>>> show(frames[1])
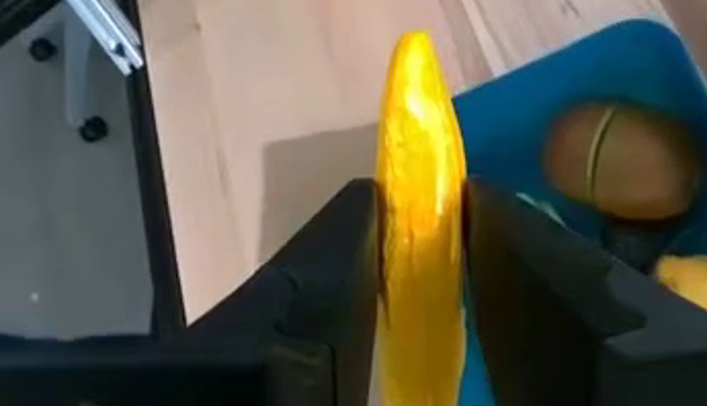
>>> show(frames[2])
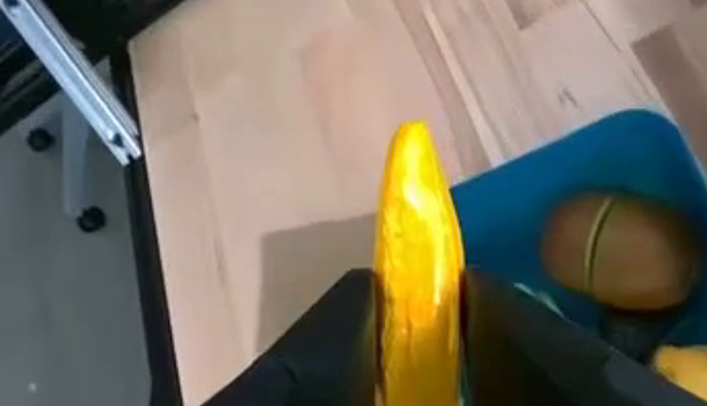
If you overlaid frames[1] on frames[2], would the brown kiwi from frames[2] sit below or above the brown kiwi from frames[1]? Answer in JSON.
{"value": "below"}
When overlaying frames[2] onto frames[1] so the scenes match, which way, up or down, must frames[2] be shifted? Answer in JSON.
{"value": "up"}
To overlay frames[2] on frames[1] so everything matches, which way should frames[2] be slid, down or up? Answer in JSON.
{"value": "up"}
